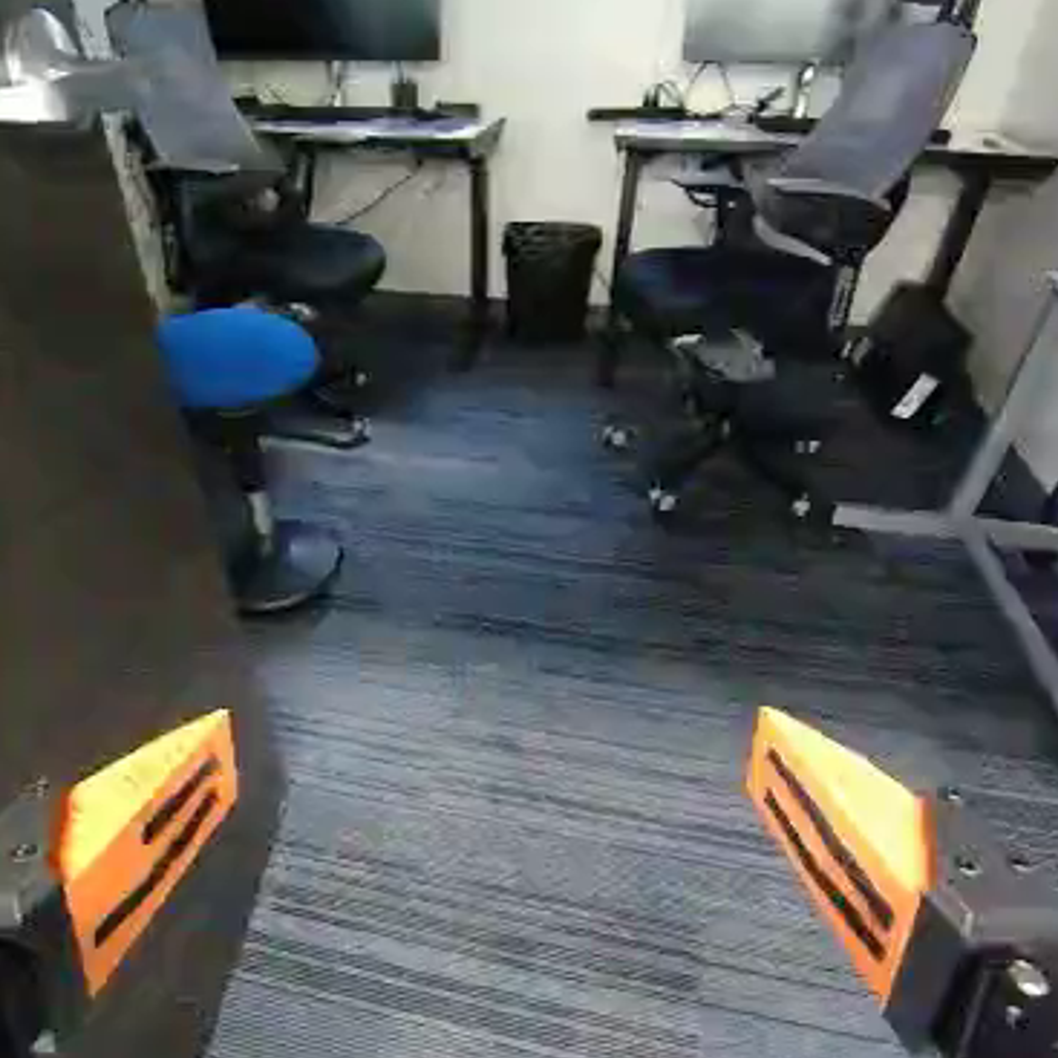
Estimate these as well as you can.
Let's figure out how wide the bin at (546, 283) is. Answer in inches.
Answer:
12.2 in
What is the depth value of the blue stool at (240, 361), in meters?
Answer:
1.165 m
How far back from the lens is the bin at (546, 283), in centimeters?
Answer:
260.0 cm
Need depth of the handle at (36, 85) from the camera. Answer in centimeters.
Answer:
43.6 cm
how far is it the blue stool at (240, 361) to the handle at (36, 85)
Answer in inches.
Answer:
29.1 in
